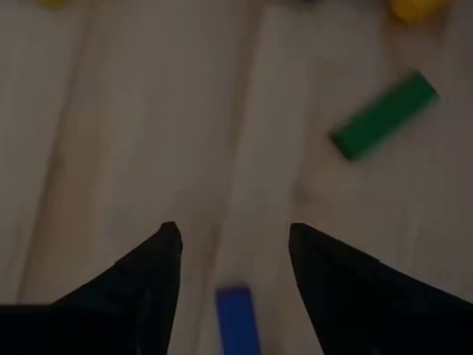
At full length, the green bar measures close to 7.9 centimeters.
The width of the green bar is 2.7 centimeters.
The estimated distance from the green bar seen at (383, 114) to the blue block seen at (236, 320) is 17.4 centimeters.
